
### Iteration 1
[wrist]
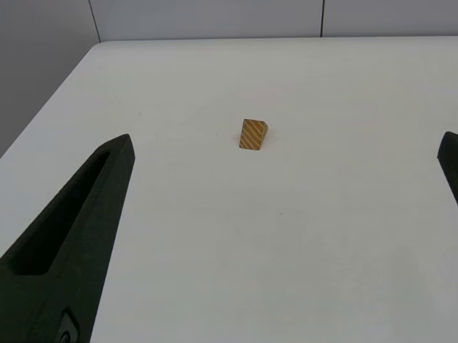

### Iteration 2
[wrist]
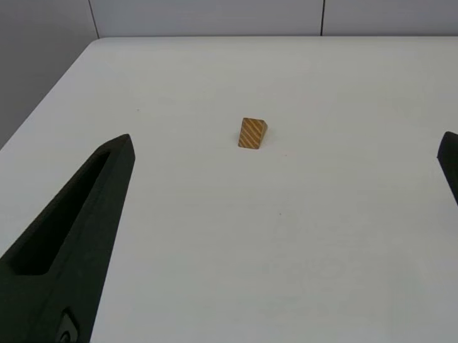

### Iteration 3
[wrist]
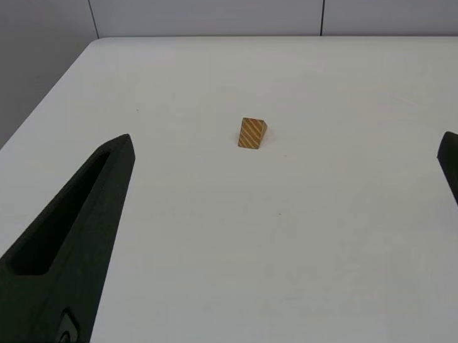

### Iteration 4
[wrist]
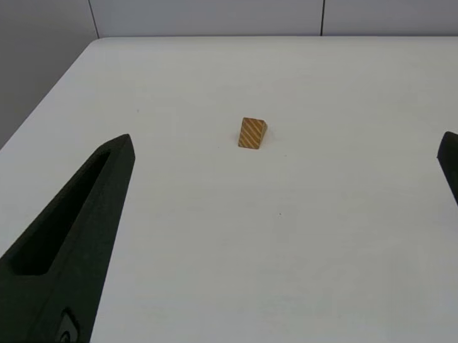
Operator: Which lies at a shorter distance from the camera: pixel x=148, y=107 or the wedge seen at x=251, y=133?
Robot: The wedge seen at x=251, y=133
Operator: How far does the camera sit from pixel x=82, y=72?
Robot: 63.0 cm
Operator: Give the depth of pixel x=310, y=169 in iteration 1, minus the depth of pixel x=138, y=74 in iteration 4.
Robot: -18.5 cm
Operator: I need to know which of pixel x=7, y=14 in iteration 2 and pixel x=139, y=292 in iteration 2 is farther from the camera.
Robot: Pixel x=7, y=14 in iteration 2
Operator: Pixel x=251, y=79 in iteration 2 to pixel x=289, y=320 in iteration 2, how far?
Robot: 37.8 cm
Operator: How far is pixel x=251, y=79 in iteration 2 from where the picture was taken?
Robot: 58.8 cm
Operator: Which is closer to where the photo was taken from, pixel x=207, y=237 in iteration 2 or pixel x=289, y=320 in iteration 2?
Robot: Pixel x=289, y=320 in iteration 2
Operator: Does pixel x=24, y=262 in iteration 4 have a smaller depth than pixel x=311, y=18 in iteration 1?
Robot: Yes
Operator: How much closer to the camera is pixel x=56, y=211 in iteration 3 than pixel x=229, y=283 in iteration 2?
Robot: 24.2 cm
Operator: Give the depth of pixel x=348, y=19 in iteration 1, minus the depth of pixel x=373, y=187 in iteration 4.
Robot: 28.3 cm
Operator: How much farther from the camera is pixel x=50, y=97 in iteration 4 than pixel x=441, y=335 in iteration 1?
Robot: 29.1 cm
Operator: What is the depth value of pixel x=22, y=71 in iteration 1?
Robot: 79.7 cm
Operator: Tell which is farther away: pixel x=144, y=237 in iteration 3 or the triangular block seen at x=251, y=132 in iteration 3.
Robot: The triangular block seen at x=251, y=132 in iteration 3
